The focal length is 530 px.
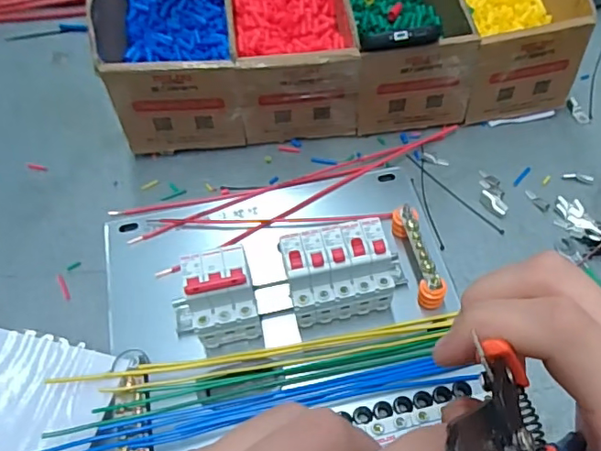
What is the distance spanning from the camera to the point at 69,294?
1.758 feet

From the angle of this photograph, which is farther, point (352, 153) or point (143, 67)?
point (352, 153)

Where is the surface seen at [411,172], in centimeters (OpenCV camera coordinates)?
(12.8, -5.7, 59.8)

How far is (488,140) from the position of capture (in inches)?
24.95

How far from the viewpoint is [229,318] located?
17.44 inches

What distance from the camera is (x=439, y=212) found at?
1.865 feet

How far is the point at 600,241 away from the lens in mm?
523

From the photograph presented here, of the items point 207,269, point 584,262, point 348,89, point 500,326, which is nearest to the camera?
point 500,326

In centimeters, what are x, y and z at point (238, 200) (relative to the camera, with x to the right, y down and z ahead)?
(-6.5, -2.4, 58.7)

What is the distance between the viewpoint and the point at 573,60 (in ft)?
1.96

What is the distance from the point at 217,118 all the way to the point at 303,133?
3.92 inches

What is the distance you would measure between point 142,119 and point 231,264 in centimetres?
23.2

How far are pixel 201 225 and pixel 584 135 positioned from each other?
46.4 cm

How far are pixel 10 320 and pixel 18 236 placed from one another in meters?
0.10

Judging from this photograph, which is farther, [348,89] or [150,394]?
[348,89]

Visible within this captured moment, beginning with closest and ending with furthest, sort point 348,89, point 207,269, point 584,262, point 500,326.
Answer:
point 500,326 → point 207,269 → point 584,262 → point 348,89

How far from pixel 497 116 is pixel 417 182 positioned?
14.5 centimetres

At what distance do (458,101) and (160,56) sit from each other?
356 millimetres

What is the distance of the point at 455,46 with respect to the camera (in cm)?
55.6

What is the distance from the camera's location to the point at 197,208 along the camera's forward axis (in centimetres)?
58.1

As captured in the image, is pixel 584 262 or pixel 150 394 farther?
pixel 584 262

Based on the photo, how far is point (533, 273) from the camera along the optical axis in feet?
0.59

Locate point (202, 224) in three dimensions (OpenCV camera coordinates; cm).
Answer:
(-9.9, 0.1, 55.9)
